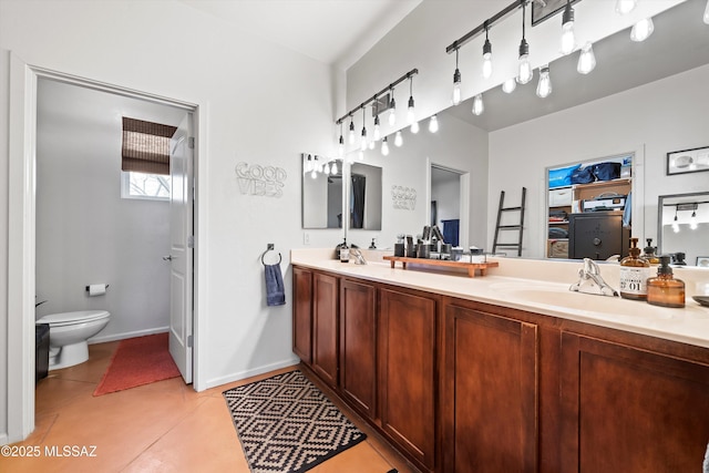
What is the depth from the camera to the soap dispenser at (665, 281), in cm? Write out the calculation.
Opposite edges: (665, 255), (665, 307)
Actual size across the line of sight ≈ 17.2 cm
Size in pixels = 307 − 255 = 52 px
Focal length ≈ 300 px
Depth = focal length × actual size / size in pixels = 300 × 17.2 / 52 = 99.2 cm
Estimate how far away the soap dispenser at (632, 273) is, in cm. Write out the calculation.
Opposite edges: (636, 238), (633, 300)
Actual size across the line of sight ≈ 22.5 cm
Size in pixels = √((636 − 633)² + (300 − 238)²) = 62 px
Depth = focal length × actual size / size in pixels = 300 × 22.5 / 62 = 108.9 cm
